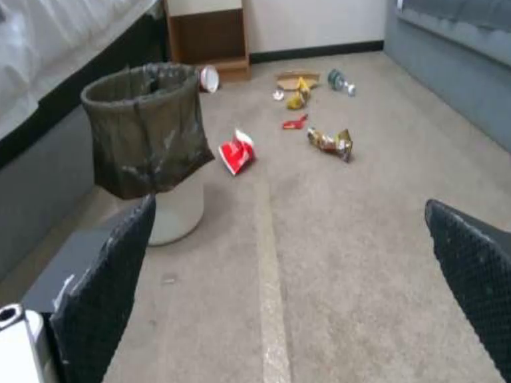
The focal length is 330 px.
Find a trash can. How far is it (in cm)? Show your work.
Location: (151, 148)
Endpoints: (94, 165), (207, 143)
Apparent span = sqrt((207 - 94)^2 + (165 - 143)^2) = 115 px
Physical span: about 24.1 cm
Depth = focal length * physical span / apparent span = 330 * 24.1 / 115 = 69.2 cm
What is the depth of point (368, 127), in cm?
111.7
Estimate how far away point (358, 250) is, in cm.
66.6
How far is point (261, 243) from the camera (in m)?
0.709
